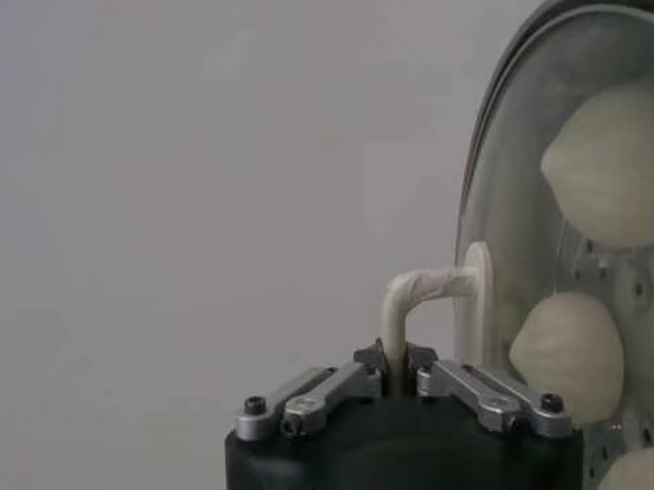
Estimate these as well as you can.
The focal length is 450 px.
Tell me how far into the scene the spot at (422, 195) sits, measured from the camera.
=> 18.8 in.
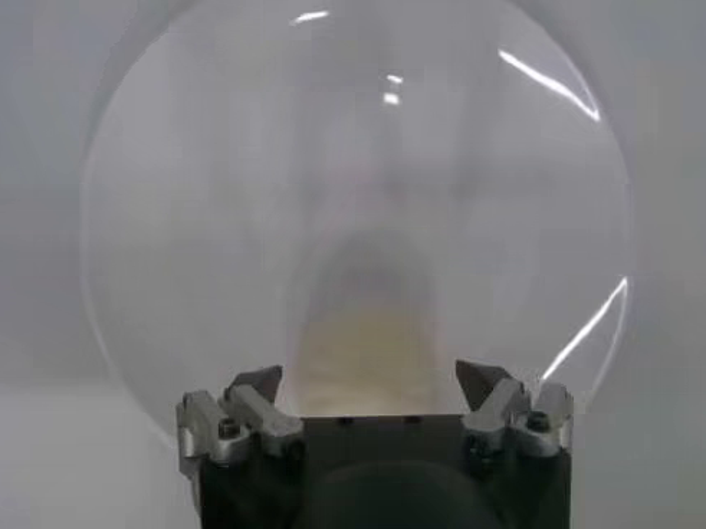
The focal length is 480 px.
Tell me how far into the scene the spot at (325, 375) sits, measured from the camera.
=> 11.0 in.
